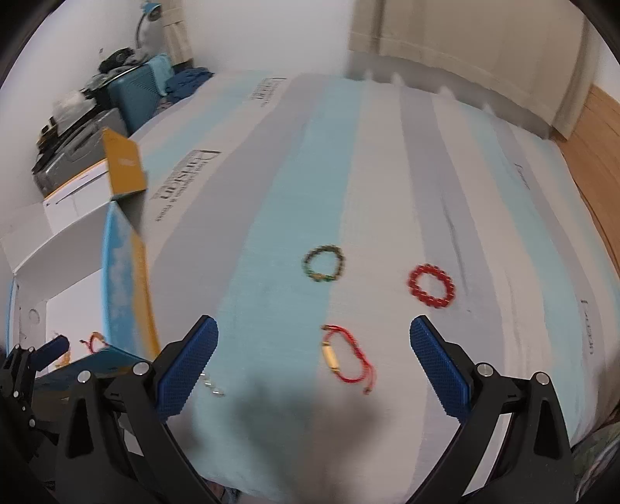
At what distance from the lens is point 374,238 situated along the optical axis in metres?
0.388

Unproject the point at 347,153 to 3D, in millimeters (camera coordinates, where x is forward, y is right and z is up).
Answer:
(542, 73, 242)

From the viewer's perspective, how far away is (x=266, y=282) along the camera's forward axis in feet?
1.095

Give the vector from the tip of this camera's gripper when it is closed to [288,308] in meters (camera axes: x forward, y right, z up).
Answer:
(0.183, -0.038, -0.037)

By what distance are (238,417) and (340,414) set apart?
123 mm

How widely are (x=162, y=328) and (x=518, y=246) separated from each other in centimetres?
69.6

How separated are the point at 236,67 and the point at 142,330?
1250 millimetres

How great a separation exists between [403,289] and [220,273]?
27.1 centimetres

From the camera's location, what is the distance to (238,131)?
24.02 inches

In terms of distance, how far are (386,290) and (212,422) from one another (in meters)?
0.300

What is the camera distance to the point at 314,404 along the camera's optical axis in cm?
24.4

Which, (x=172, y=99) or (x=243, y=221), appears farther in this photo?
(x=172, y=99)

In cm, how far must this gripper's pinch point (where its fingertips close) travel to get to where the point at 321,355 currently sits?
17.4

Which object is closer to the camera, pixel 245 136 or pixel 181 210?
pixel 181 210

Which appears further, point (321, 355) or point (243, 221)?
point (243, 221)

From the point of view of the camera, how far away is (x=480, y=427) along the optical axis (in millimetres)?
40

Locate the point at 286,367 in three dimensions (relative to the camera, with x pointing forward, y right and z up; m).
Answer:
(0.269, -0.037, -0.140)

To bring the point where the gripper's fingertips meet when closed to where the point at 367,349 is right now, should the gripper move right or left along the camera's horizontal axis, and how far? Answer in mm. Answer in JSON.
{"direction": "right", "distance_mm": 63}

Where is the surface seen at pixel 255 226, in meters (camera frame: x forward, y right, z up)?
(0.393, -0.103, 0.045)

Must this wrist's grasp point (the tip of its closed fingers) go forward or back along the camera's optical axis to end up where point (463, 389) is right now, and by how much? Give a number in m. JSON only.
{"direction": "back", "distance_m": 0.071}

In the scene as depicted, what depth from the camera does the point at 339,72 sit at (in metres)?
0.889

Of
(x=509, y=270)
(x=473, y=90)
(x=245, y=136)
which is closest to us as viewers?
(x=509, y=270)

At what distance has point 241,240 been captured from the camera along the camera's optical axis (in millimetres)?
373

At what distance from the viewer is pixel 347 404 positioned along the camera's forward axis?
0.801 feet

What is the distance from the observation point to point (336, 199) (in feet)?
1.447

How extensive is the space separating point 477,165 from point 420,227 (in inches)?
16.11

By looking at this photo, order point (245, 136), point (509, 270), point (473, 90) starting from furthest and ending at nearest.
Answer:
point (473, 90)
point (245, 136)
point (509, 270)
